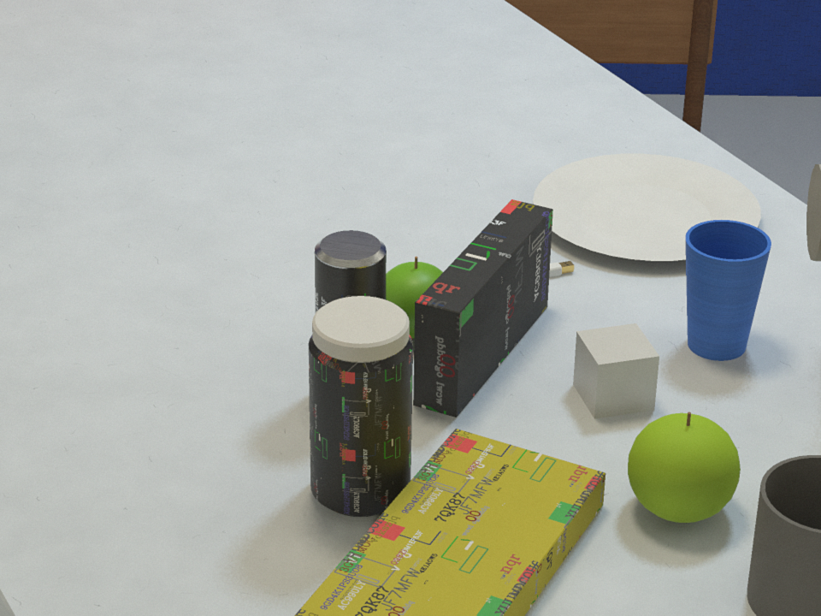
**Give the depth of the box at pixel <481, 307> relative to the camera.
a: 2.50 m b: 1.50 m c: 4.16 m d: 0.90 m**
b

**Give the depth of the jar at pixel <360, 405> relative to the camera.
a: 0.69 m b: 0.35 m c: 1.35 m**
c

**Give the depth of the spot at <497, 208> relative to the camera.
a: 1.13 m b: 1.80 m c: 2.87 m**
b

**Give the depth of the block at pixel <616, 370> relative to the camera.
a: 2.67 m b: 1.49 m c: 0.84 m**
b

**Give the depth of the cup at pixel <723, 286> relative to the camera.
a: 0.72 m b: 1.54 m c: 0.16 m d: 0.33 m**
b

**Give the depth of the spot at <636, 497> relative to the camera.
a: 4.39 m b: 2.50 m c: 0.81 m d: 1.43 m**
d

